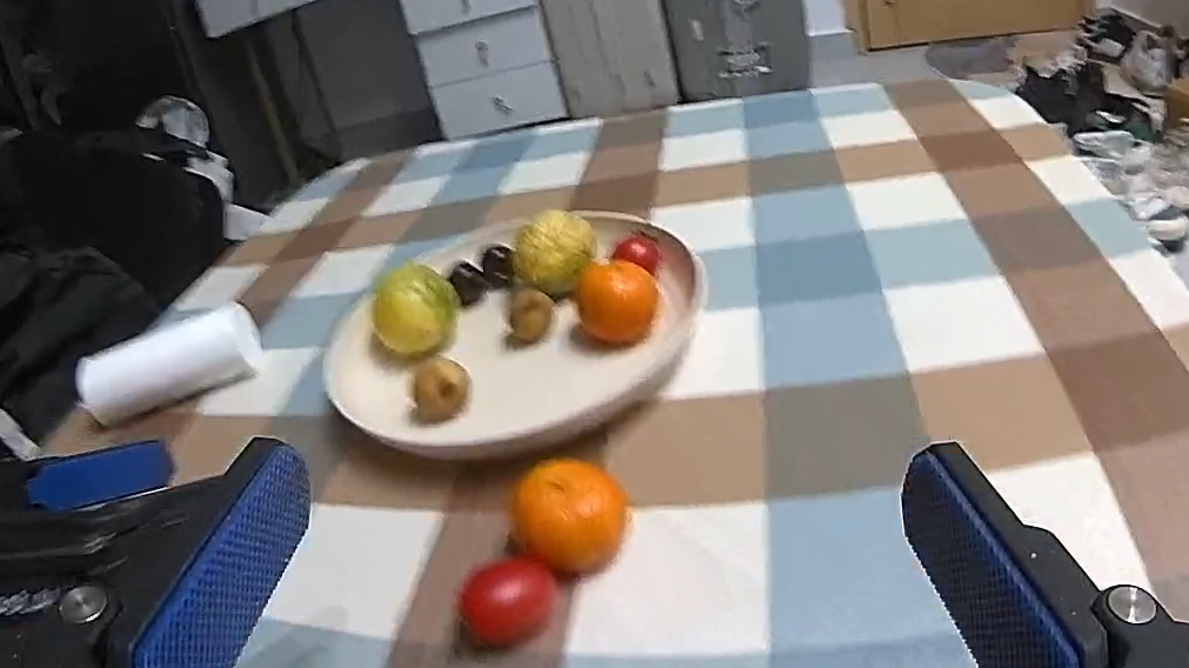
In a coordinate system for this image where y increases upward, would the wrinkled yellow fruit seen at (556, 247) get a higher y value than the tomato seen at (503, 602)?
Yes
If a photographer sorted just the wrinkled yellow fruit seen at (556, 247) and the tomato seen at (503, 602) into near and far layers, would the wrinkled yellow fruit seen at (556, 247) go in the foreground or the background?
The background
